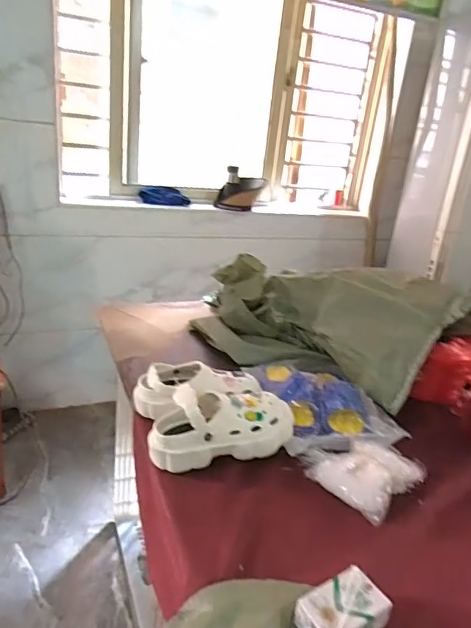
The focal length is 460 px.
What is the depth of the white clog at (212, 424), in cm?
86.1
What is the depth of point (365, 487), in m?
0.816
